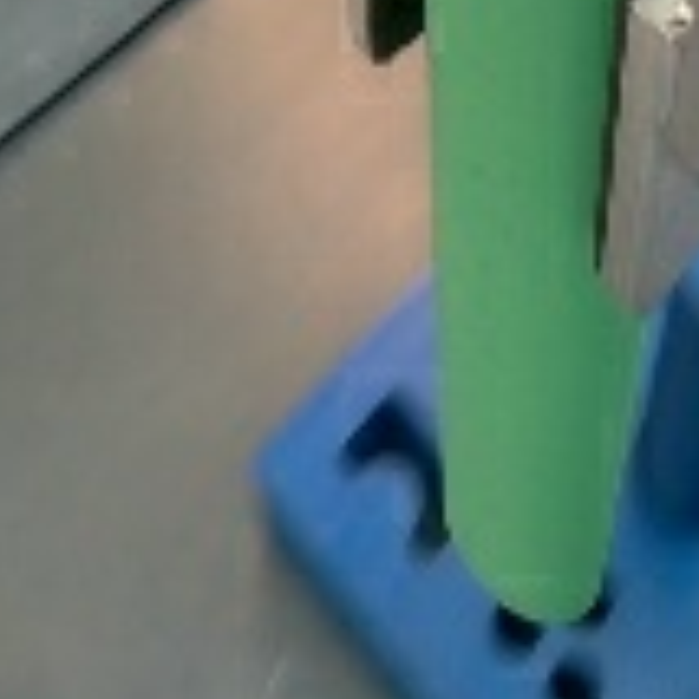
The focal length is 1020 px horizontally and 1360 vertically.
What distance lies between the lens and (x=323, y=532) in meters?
0.38

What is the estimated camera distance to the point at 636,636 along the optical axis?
1.158 ft

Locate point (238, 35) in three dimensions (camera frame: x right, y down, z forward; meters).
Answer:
(-0.059, -0.128, 0.561)

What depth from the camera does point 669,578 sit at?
36.0cm

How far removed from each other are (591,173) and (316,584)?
294 mm

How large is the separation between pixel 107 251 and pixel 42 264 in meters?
0.03

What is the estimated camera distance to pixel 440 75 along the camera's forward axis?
139 millimetres

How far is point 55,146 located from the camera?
1.775 feet

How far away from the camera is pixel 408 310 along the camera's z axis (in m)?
0.42

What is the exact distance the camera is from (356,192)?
0.51 meters

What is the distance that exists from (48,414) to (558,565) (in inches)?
12.78

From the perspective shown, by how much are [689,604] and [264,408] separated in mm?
199

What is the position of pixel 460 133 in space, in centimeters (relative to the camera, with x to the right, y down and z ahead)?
(1.6, -2.3, 14.1)

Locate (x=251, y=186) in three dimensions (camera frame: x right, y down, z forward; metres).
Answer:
(-0.047, -0.061, 0.518)

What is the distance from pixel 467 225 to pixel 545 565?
0.07 meters

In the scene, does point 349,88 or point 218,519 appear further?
point 349,88

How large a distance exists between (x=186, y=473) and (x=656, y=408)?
21.1cm

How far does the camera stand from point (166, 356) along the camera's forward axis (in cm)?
48.2

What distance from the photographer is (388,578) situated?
1.223 feet
